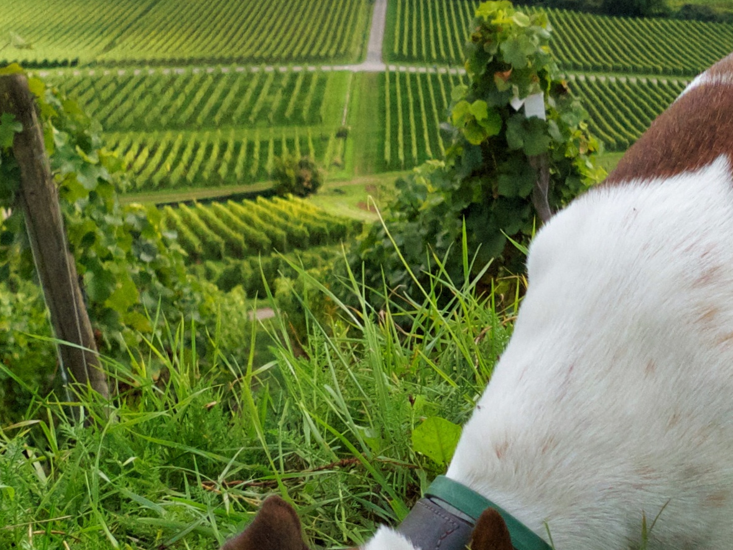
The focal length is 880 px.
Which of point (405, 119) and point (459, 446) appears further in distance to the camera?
point (405, 119)

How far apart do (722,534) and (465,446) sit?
0.58m

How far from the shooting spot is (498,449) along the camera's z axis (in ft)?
6.03

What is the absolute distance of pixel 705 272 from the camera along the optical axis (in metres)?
1.85

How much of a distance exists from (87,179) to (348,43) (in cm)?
3813

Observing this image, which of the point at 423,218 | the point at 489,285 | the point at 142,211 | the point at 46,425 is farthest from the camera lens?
the point at 142,211

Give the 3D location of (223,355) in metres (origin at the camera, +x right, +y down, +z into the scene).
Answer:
(-0.60, 0.35, 3.86)

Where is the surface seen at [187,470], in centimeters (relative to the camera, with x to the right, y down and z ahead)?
(-58, 64, 295)

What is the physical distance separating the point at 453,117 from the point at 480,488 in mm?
3798

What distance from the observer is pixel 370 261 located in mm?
7488

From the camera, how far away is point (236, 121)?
41.8 metres

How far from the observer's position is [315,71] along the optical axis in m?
42.9

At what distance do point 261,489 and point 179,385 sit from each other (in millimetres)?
636

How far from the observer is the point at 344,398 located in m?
3.03

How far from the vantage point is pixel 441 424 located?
2396 mm

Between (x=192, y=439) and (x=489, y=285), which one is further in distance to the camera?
(x=489, y=285)

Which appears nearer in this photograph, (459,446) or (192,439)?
(459,446)

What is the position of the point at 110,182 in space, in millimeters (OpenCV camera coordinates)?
(-1730, -622, 6317)

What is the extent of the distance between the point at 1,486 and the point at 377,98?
1502 inches

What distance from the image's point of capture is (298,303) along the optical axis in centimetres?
506

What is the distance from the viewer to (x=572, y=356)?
1.86 m

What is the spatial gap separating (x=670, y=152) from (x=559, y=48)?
29058mm

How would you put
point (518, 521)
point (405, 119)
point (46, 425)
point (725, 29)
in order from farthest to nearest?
1. point (405, 119)
2. point (725, 29)
3. point (46, 425)
4. point (518, 521)
